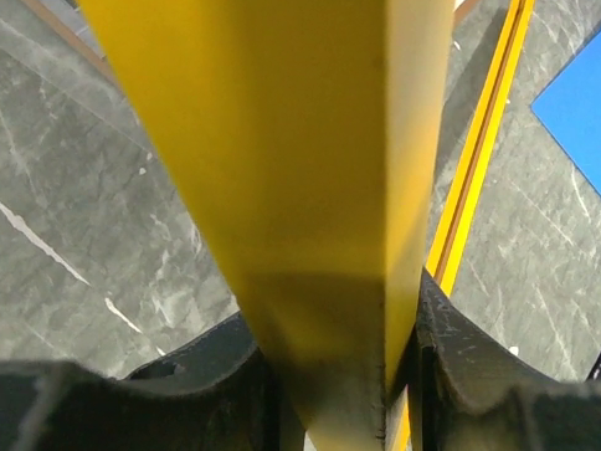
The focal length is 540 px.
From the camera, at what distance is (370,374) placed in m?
0.094

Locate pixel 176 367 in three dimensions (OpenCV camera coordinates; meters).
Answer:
(-0.017, 0.020, 0.081)

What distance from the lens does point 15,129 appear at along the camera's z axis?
1.114 feet

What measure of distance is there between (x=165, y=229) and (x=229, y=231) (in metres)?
0.294

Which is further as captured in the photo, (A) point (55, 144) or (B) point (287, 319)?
(A) point (55, 144)

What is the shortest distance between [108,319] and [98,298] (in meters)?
0.014

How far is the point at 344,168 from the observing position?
54mm

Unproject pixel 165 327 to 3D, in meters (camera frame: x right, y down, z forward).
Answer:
(-0.080, 0.061, 0.343)

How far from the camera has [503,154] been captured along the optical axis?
445mm

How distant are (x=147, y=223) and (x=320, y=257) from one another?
29.9 centimetres

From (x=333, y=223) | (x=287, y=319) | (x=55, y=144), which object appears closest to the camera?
(x=333, y=223)

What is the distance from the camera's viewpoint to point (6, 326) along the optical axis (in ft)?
1.053

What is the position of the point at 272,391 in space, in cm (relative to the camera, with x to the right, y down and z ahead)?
(-0.4, 2.5, 8.3)

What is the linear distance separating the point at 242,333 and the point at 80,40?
1.042ft

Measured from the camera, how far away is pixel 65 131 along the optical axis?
1.138 feet

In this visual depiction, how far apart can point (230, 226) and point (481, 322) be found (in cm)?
38.0

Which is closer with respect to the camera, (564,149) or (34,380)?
(34,380)

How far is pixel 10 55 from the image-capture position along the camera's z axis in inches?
13.61

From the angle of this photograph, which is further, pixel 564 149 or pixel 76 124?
pixel 564 149

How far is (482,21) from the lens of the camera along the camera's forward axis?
0.464 metres

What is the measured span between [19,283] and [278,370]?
0.283 meters

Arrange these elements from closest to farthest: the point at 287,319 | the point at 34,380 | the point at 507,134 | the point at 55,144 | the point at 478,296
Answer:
the point at 34,380 → the point at 287,319 → the point at 55,144 → the point at 478,296 → the point at 507,134

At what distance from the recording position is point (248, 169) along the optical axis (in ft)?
0.190
